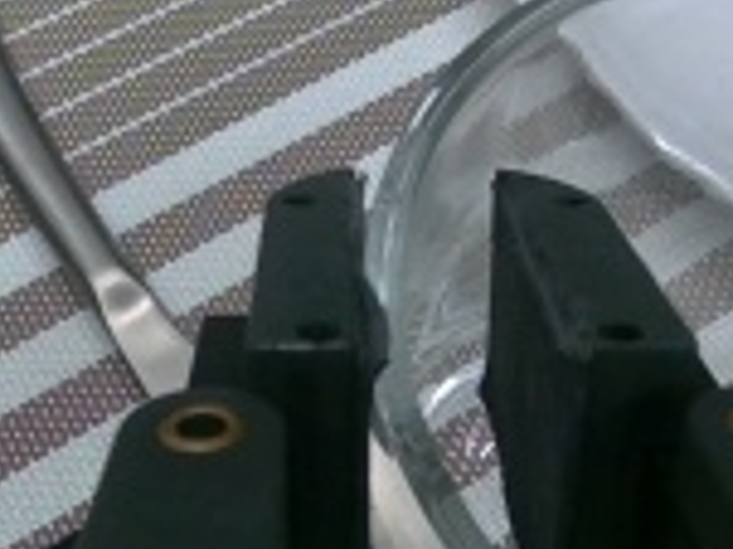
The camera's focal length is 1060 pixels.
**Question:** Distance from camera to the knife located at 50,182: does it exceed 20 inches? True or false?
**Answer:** False.

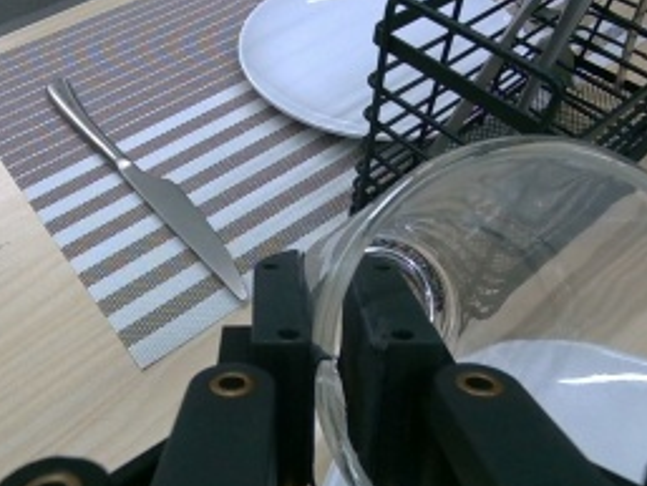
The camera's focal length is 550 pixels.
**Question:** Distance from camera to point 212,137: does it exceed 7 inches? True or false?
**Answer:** True.

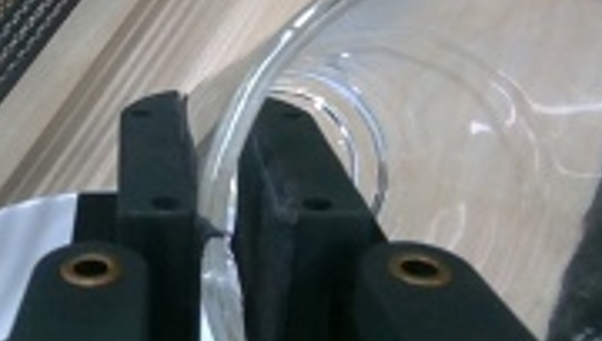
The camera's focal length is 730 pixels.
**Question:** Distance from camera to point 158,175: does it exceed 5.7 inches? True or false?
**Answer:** False.

